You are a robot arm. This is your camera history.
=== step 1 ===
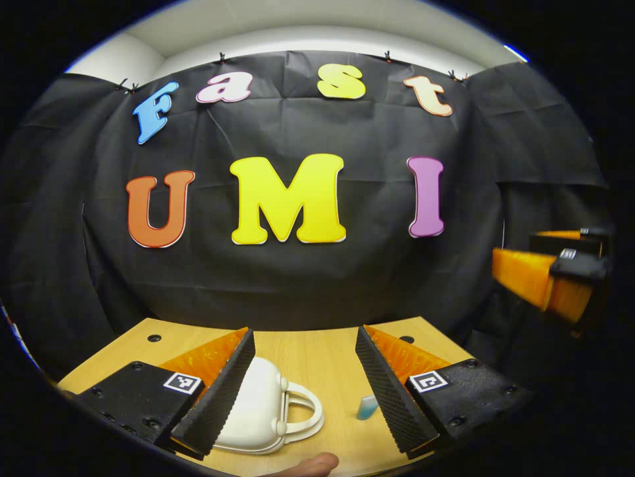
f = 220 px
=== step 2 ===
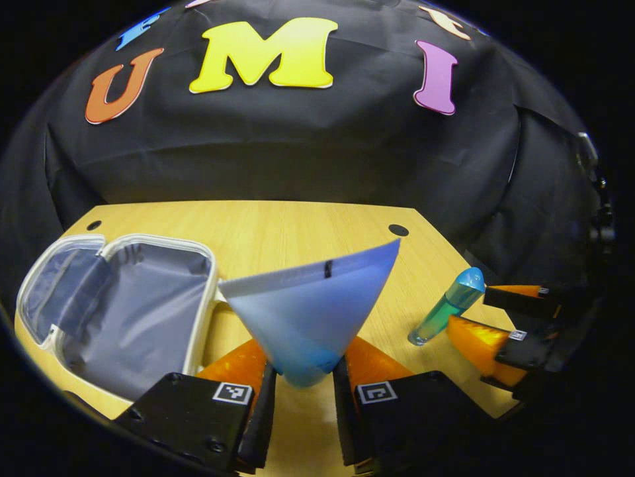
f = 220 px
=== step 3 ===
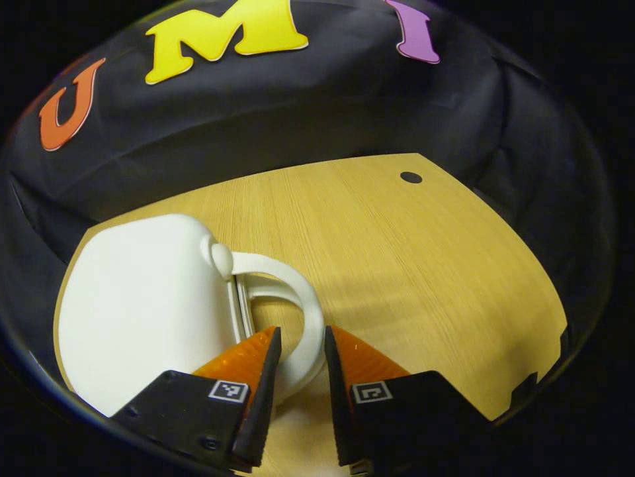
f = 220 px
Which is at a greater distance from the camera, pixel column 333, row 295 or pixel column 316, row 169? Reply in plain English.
The more distant is pixel column 316, row 169.
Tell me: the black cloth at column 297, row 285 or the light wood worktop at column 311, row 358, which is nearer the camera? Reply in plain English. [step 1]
The light wood worktop sits closer.
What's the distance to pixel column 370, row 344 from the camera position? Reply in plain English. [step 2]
Pixel column 370, row 344 sits about 112 mm away.
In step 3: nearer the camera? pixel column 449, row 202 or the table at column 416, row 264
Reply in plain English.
It looks like the table at column 416, row 264 is nearer.
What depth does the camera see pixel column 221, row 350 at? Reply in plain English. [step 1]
About 94 mm from the camera.
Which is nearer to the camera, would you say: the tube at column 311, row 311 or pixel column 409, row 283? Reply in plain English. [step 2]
Pretty sure it's the tube at column 311, row 311.
